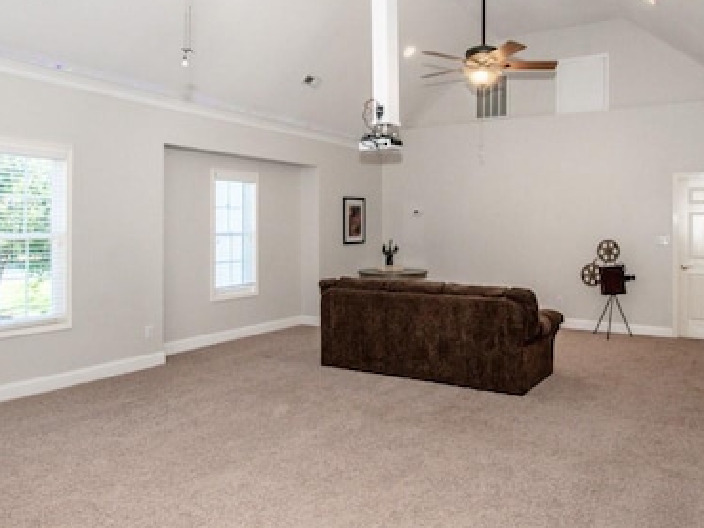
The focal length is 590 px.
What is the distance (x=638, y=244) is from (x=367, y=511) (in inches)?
234

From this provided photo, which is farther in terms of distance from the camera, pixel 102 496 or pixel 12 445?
pixel 12 445

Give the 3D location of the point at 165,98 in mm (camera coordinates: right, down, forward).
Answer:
(-1887, -1682, 5806)

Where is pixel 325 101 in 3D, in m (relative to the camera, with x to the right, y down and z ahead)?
(-0.35, -2.11, 7.49)

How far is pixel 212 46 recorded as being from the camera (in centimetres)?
553

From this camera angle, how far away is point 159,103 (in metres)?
5.77

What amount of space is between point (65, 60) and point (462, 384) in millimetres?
4314

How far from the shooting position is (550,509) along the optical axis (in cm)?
297

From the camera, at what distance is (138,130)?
18.4 feet

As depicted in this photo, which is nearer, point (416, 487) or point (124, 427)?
point (416, 487)

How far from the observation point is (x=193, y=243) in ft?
22.0

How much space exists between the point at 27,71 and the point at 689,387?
6101 millimetres

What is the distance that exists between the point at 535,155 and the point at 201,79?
4.68m

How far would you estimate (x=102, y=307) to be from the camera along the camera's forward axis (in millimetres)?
5418

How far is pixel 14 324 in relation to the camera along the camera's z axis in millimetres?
4771

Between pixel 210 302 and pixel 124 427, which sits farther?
pixel 210 302

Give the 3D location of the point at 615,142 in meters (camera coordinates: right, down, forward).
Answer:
(3.42, -1.60, 7.57)

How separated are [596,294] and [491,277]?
1447 millimetres

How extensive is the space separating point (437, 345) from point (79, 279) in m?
3.18

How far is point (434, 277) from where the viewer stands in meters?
9.23

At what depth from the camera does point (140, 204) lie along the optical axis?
5665 millimetres

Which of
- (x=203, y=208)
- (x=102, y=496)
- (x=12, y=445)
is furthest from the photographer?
(x=203, y=208)

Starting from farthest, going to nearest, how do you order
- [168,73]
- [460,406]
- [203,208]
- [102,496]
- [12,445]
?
[203,208] → [168,73] → [460,406] → [12,445] → [102,496]
